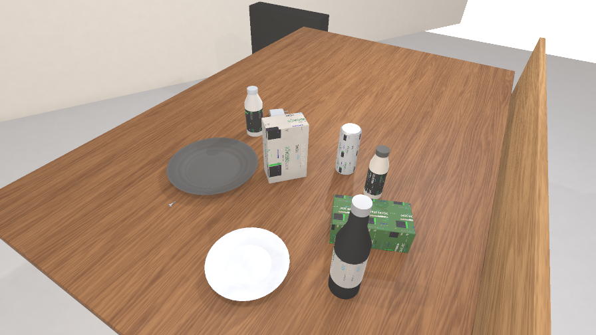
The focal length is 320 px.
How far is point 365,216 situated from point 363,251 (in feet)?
0.237

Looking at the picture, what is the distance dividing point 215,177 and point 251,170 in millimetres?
94

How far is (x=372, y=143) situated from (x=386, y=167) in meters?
0.254

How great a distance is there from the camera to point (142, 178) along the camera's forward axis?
2.733 ft

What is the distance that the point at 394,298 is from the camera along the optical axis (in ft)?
1.980

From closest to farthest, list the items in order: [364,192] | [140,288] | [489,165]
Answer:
[140,288]
[364,192]
[489,165]

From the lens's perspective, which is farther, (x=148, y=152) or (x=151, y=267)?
(x=148, y=152)

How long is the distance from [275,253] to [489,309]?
1.400 ft

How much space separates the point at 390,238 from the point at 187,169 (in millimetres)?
539

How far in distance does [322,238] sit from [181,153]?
0.462 meters

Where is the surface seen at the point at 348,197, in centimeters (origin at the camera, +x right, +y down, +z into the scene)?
(11.1, 6.5, 71.1)

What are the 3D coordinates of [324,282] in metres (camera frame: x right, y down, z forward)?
(0.052, 0.223, 0.623)

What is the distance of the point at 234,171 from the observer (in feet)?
2.806

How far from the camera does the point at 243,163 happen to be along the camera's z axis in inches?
34.49

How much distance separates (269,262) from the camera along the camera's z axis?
649 millimetres

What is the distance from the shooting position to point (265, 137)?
0.753m

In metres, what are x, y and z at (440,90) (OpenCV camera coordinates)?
(0.552, -0.297, 1.249)

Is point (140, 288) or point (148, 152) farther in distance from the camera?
point (148, 152)

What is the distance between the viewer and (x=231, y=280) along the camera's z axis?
0.618 m

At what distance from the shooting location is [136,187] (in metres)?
0.807

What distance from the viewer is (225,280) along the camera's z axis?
61.3cm

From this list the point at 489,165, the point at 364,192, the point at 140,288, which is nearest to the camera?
the point at 140,288
